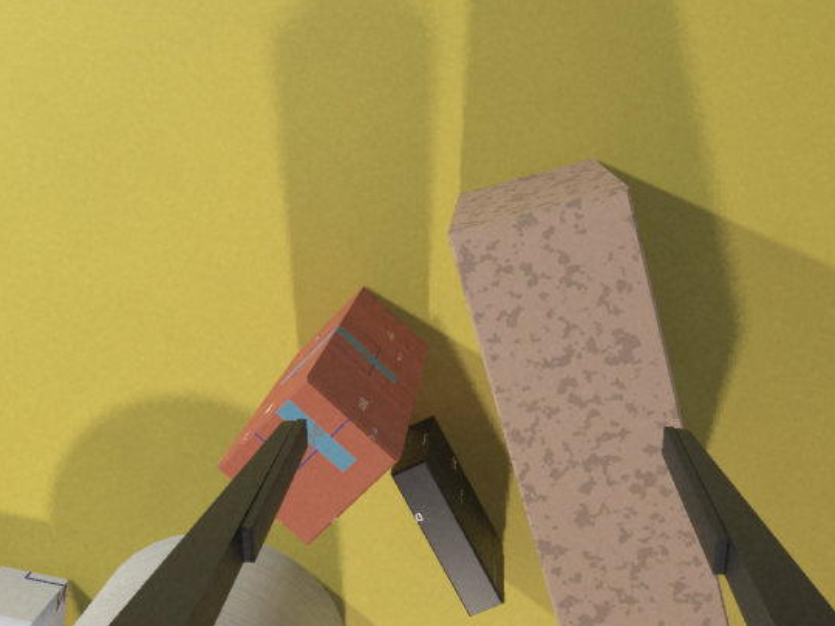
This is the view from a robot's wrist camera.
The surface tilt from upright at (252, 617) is 0°.
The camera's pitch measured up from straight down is 18°.
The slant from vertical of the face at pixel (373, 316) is 0°.
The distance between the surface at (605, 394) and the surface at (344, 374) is 6 centimeters.
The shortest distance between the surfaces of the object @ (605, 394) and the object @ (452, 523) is 2 centimeters.
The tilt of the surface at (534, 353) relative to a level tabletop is 0°.
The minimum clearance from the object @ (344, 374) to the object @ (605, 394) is 2 centimeters.
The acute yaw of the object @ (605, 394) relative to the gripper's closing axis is 74°.
